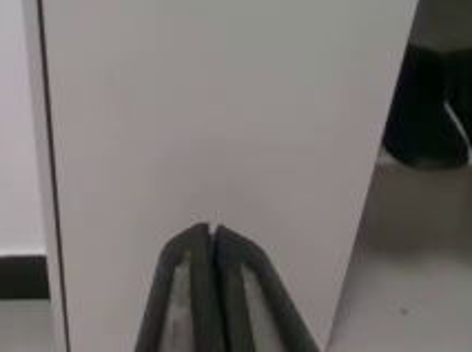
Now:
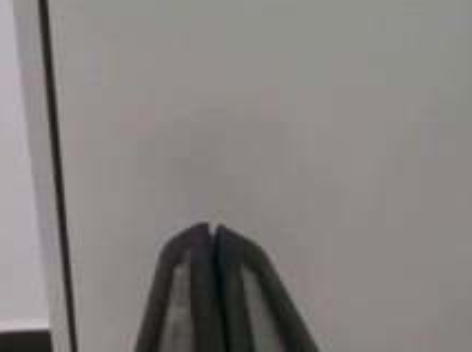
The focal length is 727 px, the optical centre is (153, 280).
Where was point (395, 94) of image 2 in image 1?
[261, 39]
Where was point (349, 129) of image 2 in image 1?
[234, 61]
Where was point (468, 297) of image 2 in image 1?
[329, 186]
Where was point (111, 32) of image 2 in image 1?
out of view
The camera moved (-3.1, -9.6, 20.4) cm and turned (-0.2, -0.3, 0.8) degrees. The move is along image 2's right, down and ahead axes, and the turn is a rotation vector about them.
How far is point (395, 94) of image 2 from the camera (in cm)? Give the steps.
In image 1: (261, 39)
Lens distortion: small
With the camera's turn undone = (261, 39) rotated by (0.2, 0.3, -0.8) degrees = (262, 34)
Disparity in x = 262 - 395 = -133 px
Pixels from centre = 262 - 153 = 109 px
Depth = (focal length * move right - pixels from centre * move ahead) / disparity = (727 * (-3.1) - 109 * 20.4) / (-133) = (-2253.7 - 2223.6) / (-133) = -4477.3 / (-133) = 33.7 cm
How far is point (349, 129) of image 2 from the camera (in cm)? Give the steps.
In image 1: (234, 61)
Lens distortion: small
With the camera's turn undone = (234, 61) rotated by (0.2, 0.3, -0.8) degrees = (235, 57)
Disparity in x = 235 - 349 = -114 px
Pixels from centre = 235 - 153 = 82 px
Depth = (focal length * move right - pixels from centre * move ahead) / disparity = (727 * (-3.1) - 82 * 20.4) / (-114) = (-2253.7 - 1672.8) / (-114) = -3926.5 / (-114) = 34.4 cm
